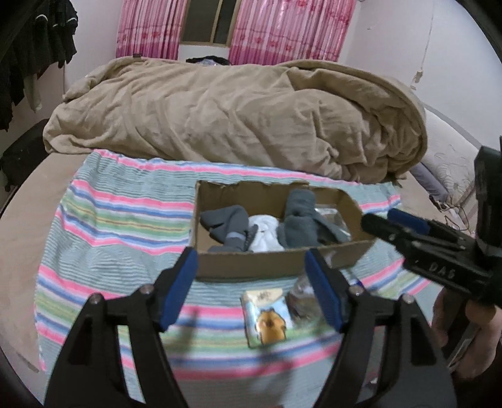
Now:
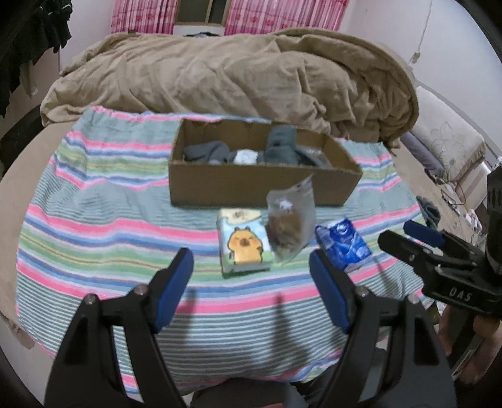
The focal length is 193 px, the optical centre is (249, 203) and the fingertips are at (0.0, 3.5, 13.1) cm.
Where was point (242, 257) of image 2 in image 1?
[268, 337]
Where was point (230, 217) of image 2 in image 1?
[255, 299]
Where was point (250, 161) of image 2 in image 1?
[271, 233]
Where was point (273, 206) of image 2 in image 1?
[296, 291]
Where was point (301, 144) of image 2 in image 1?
[317, 203]
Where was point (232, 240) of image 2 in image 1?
[259, 322]
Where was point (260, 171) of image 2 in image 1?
[283, 255]
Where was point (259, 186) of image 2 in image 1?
[281, 265]
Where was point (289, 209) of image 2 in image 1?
[311, 294]
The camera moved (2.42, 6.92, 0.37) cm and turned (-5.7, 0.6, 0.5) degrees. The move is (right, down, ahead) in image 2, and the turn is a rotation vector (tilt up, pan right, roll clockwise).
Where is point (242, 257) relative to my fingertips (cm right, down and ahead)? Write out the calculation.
In image 1: (268, 337)
Lens distortion: too large to triangulate
Depth by eye ≈ 16.7 cm
Right of the camera = (x - centre x) * depth / focal length = (242 - 249) * 16.7 / 193 = -0.6 cm
Down from the camera = (y - centre y) * depth / focal length = (257 - 203) * 16.7 / 193 = 4.7 cm
From the fingertips = (right, down, depth) - fingertips = (-0.6, 4.7, 16.7) - (0.0, 3.5, 13.1) = (-0.6, 1.2, 3.6) cm
Between the fingers? no
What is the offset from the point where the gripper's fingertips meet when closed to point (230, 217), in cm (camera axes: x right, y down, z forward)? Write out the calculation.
In image 1: (255, 299)
Lens distortion: too large to triangulate
Depth by eye ≈ 19.2 cm
Right of the camera = (x - centre x) * depth / focal length = (230 - 249) * 19.2 / 193 = -1.9 cm
Down from the camera = (y - centre y) * depth / focal length = (217 - 203) * 19.2 / 193 = 1.4 cm
From the fingertips = (right, down, depth) - fingertips = (-1.9, 1.4, 19.2) - (0.0, 3.5, 13.1) = (-1.9, -2.1, 6.1) cm
Between the fingers? no
